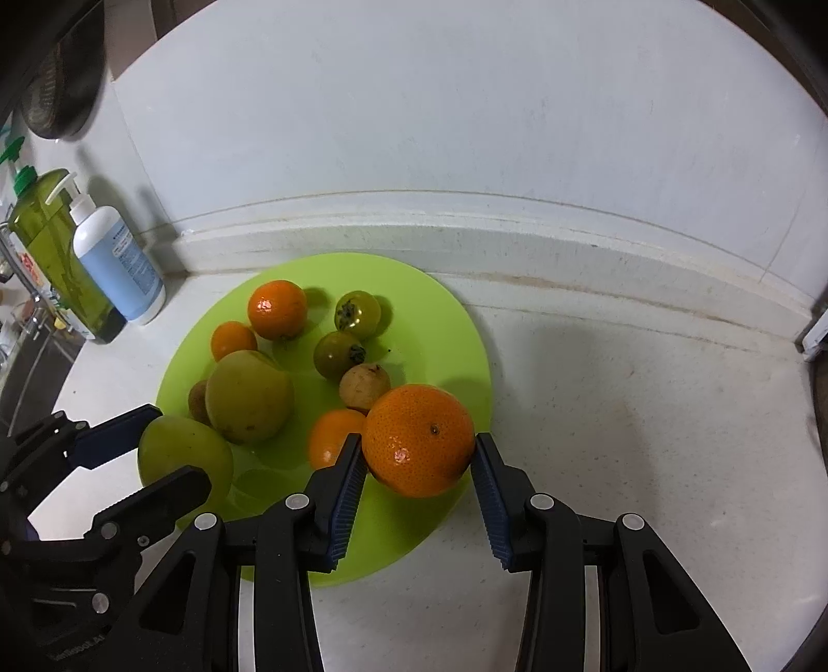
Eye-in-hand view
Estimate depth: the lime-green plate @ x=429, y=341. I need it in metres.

0.184 metres

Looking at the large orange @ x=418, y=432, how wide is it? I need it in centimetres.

4.0 centimetres

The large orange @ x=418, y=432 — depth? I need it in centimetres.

10.2 centimetres

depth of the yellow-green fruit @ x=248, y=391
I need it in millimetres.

137 millimetres

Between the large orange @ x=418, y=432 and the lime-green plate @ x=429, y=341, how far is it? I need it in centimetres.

8.9 centimetres

